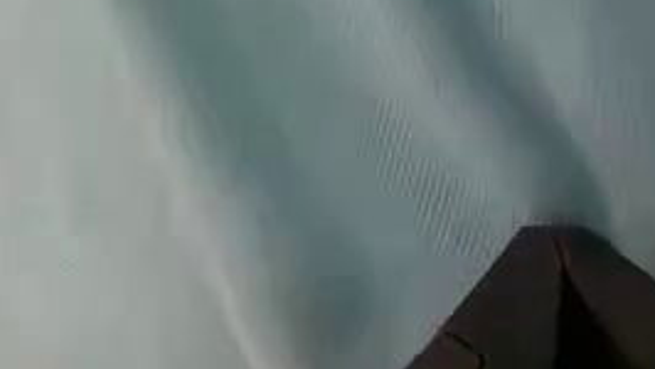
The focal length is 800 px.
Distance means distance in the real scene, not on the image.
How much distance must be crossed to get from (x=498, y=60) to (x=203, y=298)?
0.073 m

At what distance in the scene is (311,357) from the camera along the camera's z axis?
141mm

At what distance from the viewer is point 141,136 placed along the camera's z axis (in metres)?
0.154

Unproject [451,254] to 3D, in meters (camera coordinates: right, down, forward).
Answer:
(0.019, 0.011, 0.121)

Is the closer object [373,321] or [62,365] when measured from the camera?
[373,321]

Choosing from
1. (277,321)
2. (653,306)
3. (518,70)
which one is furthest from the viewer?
(277,321)

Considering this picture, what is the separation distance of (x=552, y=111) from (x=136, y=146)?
0.264 feet

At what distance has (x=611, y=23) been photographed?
0.326 ft

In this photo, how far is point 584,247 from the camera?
0.306ft

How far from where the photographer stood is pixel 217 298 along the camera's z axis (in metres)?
0.151

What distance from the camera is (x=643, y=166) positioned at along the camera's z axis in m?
0.101

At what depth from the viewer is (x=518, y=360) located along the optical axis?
0.067 metres

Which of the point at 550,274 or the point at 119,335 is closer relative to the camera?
the point at 550,274

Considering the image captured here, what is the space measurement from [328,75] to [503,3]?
3.2 cm

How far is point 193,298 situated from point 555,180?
0.075 metres

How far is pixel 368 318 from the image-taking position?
0.133 m

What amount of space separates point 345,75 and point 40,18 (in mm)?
69

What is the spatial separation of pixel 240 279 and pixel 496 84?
0.199 ft

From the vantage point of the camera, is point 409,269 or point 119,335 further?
point 119,335

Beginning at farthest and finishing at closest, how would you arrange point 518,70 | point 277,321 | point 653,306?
point 277,321, point 518,70, point 653,306

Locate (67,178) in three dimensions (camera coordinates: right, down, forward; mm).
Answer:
(-49, -2, 167)

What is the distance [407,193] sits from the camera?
0.123 meters

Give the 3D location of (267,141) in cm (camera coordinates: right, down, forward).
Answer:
(-0.9, -0.7, 13.7)
